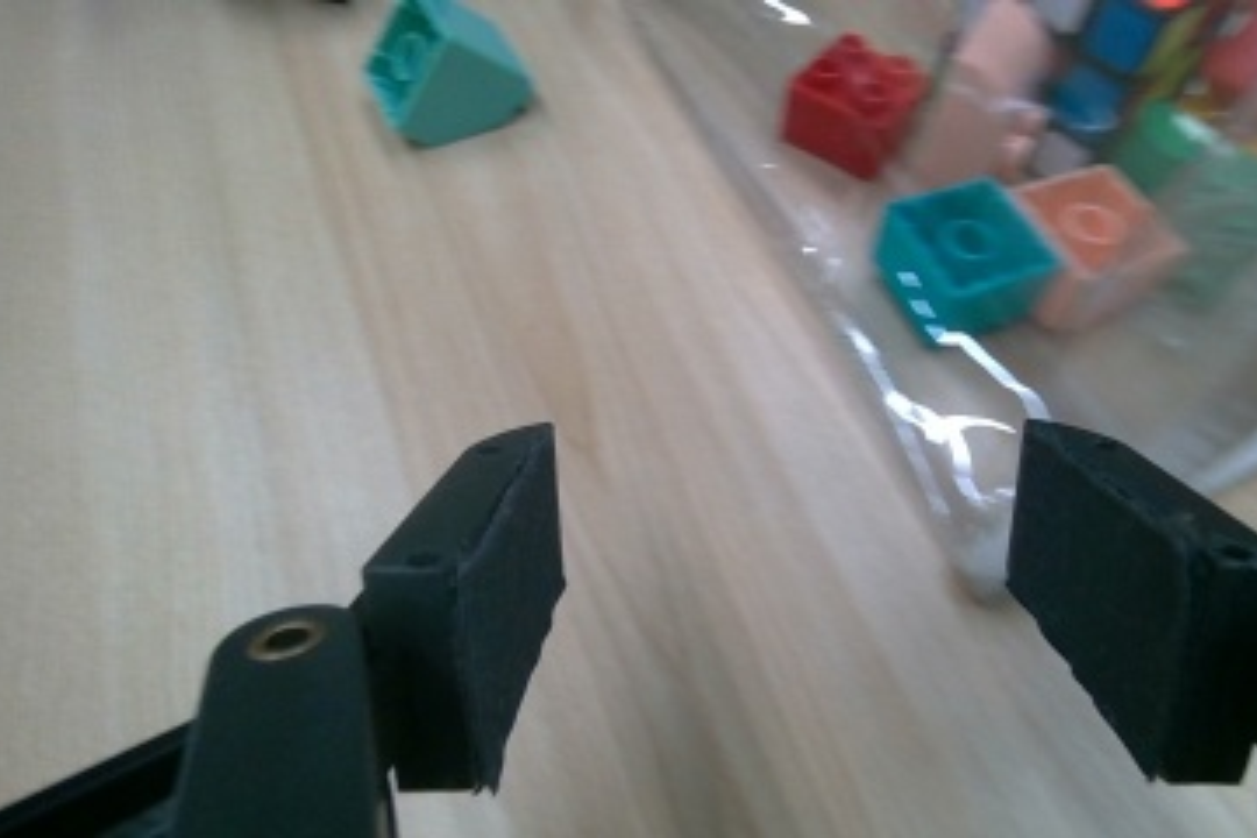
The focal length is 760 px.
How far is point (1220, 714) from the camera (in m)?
0.070
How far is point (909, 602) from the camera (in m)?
0.159
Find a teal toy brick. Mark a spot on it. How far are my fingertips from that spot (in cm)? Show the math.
Where the fingertips would meet: pixel (781, 463), depth ≈ 11.2 cm
Teal toy brick: pixel (448, 78), depth ≈ 20.6 cm
Ahead = object depth - fingertip depth = 20.6 - 11.2 = 9.4 cm
Right of the fingertips ≈ -8.3 cm
Down from the fingertips ≈ -9.9 cm
Straight-line distance = sqrt(ahead^2 + right^2 + down^2) = sqrt(9.4^2 + (-8.3)^2 + (-9.9)^2) = 16.0 cm
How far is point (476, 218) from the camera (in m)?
0.207
